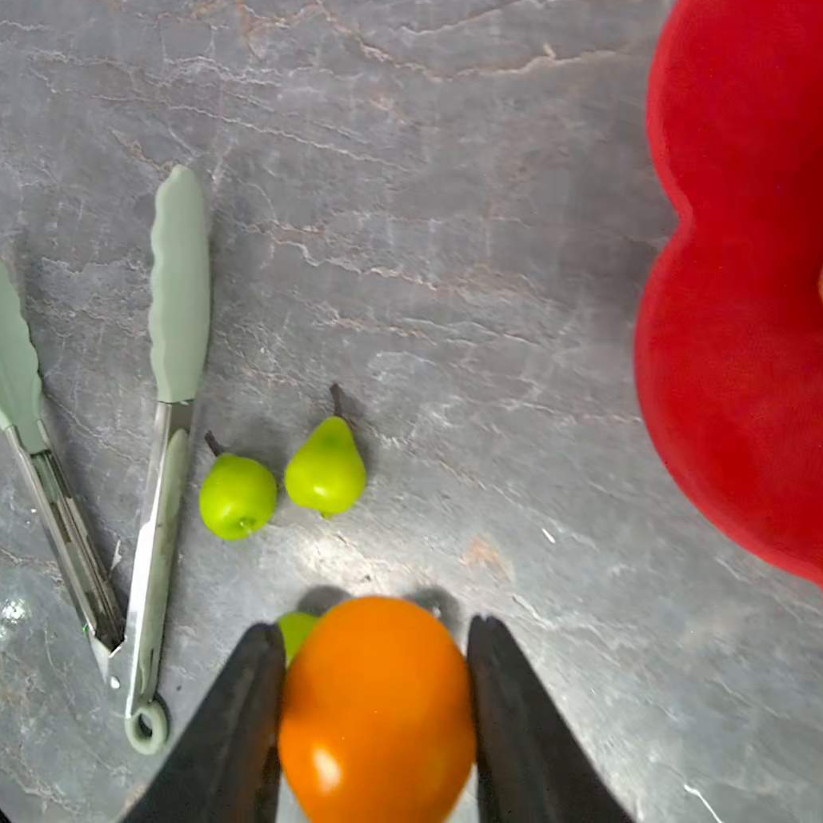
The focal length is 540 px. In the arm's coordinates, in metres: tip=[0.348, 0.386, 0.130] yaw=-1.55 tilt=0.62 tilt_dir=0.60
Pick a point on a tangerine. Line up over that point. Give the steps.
Tangerine: at (377, 704)
Where the gripper would land: (378, 649)
Error right in the picture: about 0.006 m
Error up in the picture: about 0.001 m
Picture right, in the arm's axes = (cos(yaw), sin(yaw)) = (cos(-1.55), sin(-1.55)) = (0.021, -1.000)
Picture up, in the arm's axes = (-sin(yaw), cos(yaw)) = (1.000, 0.021)
Move = error right * picture right + error up * picture up = 0.006 * (0.021, -1.000) + 0.001 * (1.000, 0.021) = (0.001, -0.006) m
Target = tip + move = (0.348, 0.386) + (0.001, -0.006) = (0.349, 0.380) m
Length of the move = sqrt(0.001^2 + (-0.006)^2) = 0.006 m
Lined up before moving (within 0.02 m)? 0.006 < 0.02, so yes
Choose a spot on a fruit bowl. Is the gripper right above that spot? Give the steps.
Fruit bowl: at (784, 377)
Where the gripper would land: (378, 649)
Error right in the picture: about 0.088 m
Error up in the picture: about 0.045 m
Picture right, in the arm's axes = (cos(yaw), sin(yaw)) = (cos(-1.55), sin(-1.55)) = (0.021, -1.000)
Picture up, in the arm's axes = (-sin(yaw), cos(yaw)) = (1.000, 0.021)
Move = error right * picture right + error up * picture up = 0.088 * (0.021, -1.000) + 0.045 * (1.000, 0.021) = (0.047, -0.087) m
Target = tip + move = (0.348, 0.386) + (0.047, -0.087) = (0.395, 0.299) m
Length of the move = sqrt(0.047^2 + (-0.087)^2) = 0.099 m
Lined up (within 0.02 m)? 0.099 >= 0.02, so no
